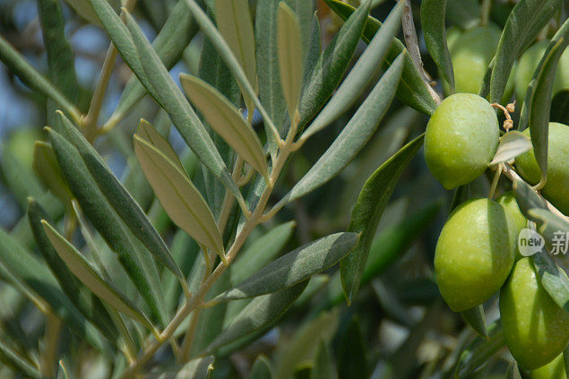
Q1. wondering how long the narrow green leaf near 109,226 is
I need it in centimetres. A rough figure will do.
A1. 5 centimeters

Q2. Tell me if the unripe olive near 473,254 would slide into a 3 centimeters opening without touching the sides.
A2. yep

Q3. What is the real-world size of the blurred leaf near 120,197 at its longest? I need it in centimetres. A rough figure will do.
A3. 4 centimeters

